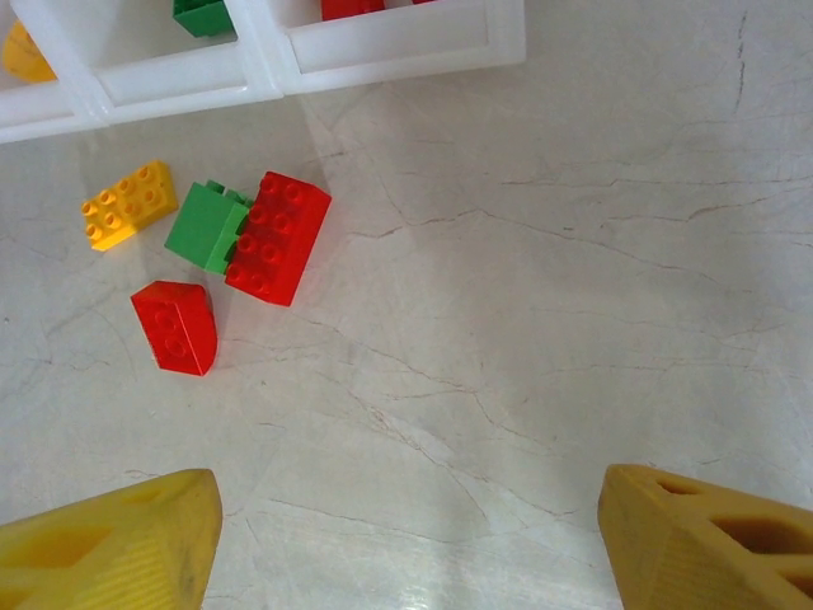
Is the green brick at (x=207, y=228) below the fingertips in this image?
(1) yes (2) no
2
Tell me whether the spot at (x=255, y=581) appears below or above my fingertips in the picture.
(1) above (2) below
2
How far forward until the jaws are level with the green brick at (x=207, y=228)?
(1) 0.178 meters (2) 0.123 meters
1
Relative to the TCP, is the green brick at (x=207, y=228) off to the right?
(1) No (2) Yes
1
